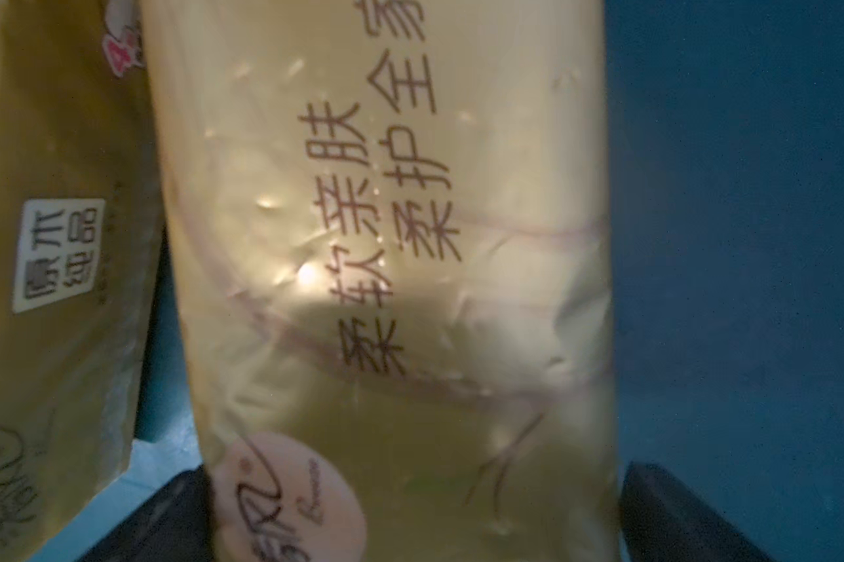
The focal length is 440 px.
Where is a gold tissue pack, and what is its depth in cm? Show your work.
Location: (372, 23)
Opposite edges: (174, 262), (608, 246)
Span in pixels = sqrt((608 - 174)**2 + (262 - 246)**2) = 434 px
True span ~ 7.8 cm
Depth = focal length * true span / span in pixels = 440 * 7.8 / 434 = 7.9 cm
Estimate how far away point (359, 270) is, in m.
0.077
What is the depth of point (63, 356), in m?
0.114
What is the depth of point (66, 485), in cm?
12.4
